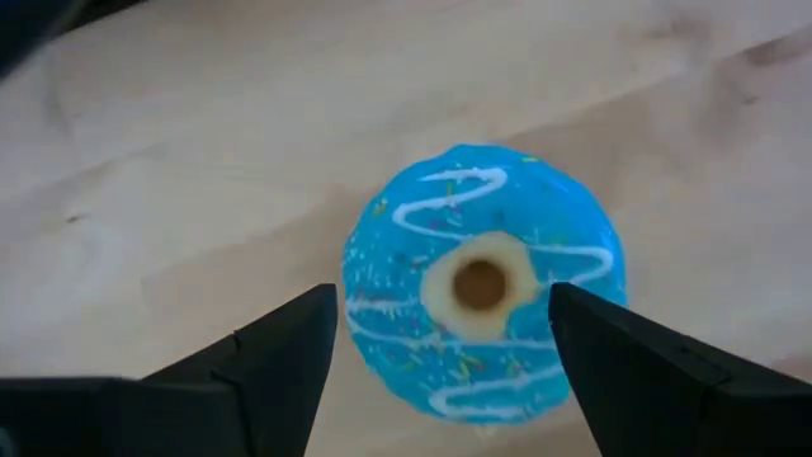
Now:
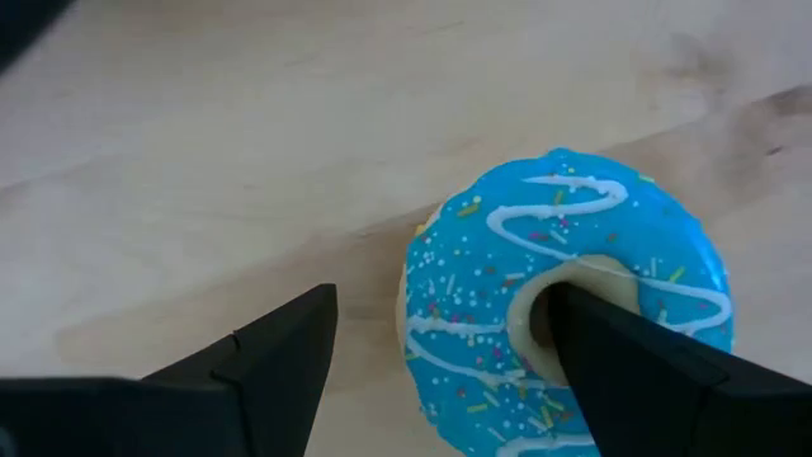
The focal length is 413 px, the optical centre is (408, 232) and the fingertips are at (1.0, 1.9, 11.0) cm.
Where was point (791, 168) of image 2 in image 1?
[766, 116]
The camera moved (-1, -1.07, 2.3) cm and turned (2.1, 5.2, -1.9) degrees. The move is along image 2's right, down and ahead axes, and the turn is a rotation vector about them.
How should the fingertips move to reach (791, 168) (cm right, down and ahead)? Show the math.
In image 1: (766, 116)
Lens distortion: small
Corrected for the turn = (766, 116) rotated by (-2.1, -5.2, 1.9) degrees = (705, 150)
Parallax in x = 705 - 791 = -86 px
Pixels from centre = 705 - 408 = 297 px
Depth = (focal length * move right - pixels from centre * move ahead) / parallax = (413 * (-1) - 297 * 2.3) / (-86) = (-413 - 683.1) / (-86) = -1096.1 / (-86) = 12.7 cm
Right of the camera = (x - centre x) * depth / focal length = (791 - 408) * 12.7 / 413 = 11.8 cm
Down from the camera = (y - centre y) * depth / focal length = (168 - 232) * 12.7 / 413 = -2.0 cm
From the fingertips = (right, down, depth) - fingertips = (11.8, -2.0, 12.7) - (1.0, 1.9, 11.0) = (10.8, -3.9, 1.7) cm
If I closed now, would that point be between the fingertips? no
